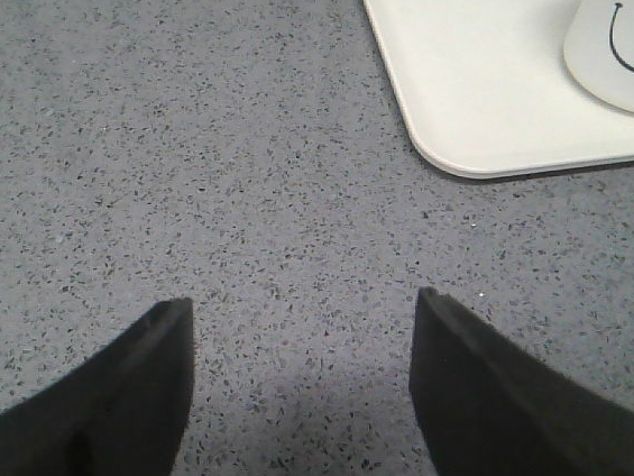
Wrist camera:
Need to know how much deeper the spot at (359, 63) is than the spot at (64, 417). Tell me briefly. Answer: Something like 26.6 cm.
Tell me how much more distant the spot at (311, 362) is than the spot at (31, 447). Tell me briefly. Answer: Depth difference is 17.3 cm.
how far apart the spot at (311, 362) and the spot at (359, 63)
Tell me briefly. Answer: Roughly 19.2 cm.
